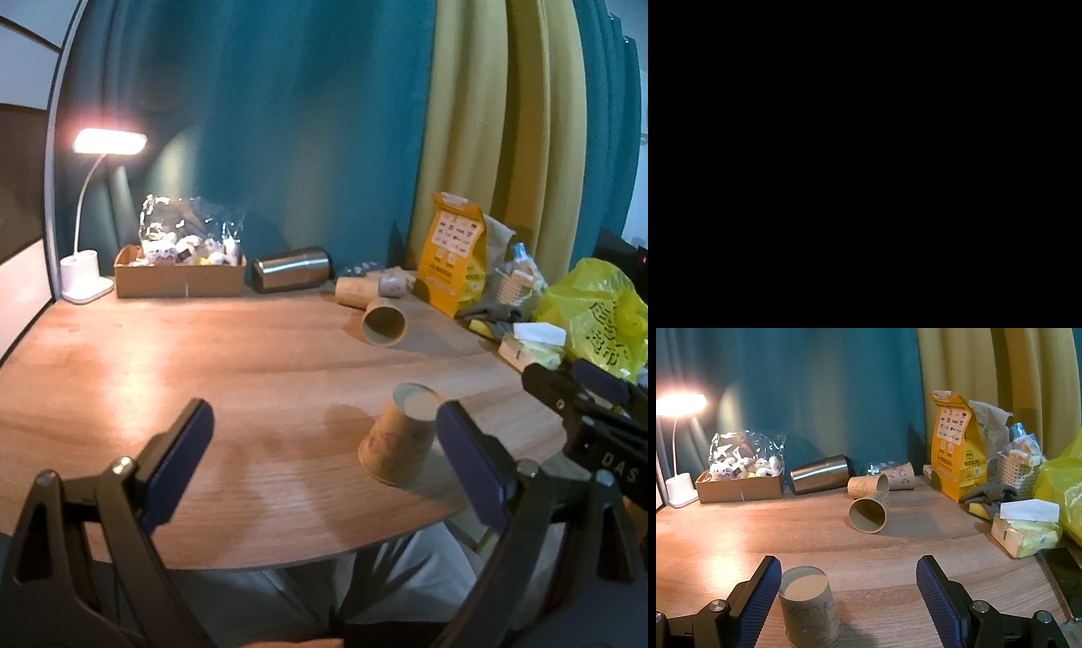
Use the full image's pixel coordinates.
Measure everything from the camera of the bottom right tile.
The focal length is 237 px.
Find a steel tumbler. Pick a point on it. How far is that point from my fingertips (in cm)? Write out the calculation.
Where the fingertips would meet: pixel (850, 560), depth ≈ 12.9 cm
Steel tumbler: pixel (820, 474), depth ≈ 62.3 cm
Ahead = object depth - fingertip depth = 62.3 - 12.9 = 49.4 cm
Right of the fingertips ≈ -7.7 cm
Down from the fingertips ≈ -8.9 cm
Total distance = √(ahead² + right² + down²) = √(49.4² + (-7.7)² + (-8.9)²) = 50.8 cm
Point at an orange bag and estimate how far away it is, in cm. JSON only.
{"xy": [954, 453], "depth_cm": 51.0}
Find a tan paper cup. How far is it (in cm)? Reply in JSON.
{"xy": [810, 609], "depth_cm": 20.4}
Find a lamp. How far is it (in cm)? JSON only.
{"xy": [679, 487], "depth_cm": 58.8}
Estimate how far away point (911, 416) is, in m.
0.675
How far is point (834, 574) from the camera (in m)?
0.346
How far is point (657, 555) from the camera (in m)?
0.367
